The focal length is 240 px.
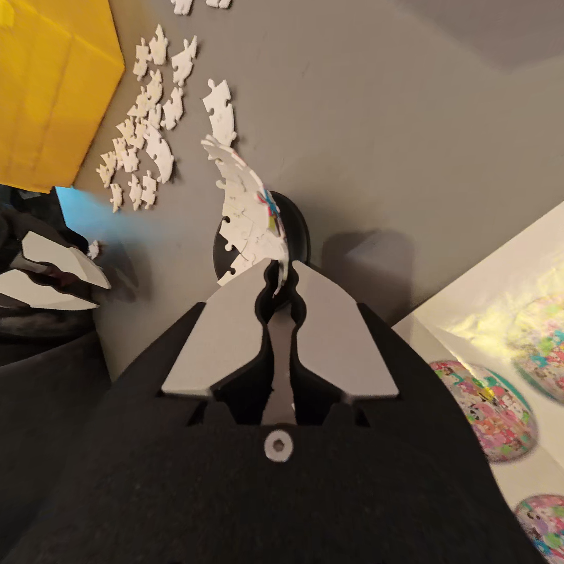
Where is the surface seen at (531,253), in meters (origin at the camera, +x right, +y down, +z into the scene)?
(0.101, -0.012, 0.095)

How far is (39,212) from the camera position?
5.742 feet

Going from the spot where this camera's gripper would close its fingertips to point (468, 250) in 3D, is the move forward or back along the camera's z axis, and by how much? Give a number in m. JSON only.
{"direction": "back", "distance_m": 0.036}

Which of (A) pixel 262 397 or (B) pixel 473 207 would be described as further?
(A) pixel 262 397

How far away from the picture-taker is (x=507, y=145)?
0.098m

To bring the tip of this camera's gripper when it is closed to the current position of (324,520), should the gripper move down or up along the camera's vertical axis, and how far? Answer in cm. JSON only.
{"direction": "down", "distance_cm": 5.1}

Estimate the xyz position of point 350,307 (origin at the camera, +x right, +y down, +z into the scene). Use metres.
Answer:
(0.027, 0.010, 0.092)

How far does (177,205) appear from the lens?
0.240 meters

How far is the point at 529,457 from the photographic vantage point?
9.7 cm

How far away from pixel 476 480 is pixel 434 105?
143mm

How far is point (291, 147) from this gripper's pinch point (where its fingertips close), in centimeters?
8.2

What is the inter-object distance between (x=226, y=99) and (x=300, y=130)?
0.079 m

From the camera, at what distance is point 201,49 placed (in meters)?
0.207

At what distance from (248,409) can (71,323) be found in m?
0.357

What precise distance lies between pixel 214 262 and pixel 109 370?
31.6cm

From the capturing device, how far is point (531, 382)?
9.6 cm

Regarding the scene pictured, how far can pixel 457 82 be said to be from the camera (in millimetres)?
107

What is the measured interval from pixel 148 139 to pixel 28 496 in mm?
415

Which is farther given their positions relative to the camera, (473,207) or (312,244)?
(312,244)

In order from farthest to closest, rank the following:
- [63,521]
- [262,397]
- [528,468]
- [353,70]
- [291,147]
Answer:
1. [262,397]
2. [291,147]
3. [353,70]
4. [528,468]
5. [63,521]

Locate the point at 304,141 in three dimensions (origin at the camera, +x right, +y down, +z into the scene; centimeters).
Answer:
(1.4, -9.1, 15.3)

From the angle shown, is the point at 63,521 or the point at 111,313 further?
the point at 111,313

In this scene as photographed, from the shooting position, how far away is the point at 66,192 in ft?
1.483

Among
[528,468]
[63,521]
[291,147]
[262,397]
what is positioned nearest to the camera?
[63,521]

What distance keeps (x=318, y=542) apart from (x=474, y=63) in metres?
0.170

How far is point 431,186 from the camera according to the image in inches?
4.51

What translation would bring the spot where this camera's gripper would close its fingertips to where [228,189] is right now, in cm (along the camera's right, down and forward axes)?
(-3.5, -5.2, 1.5)
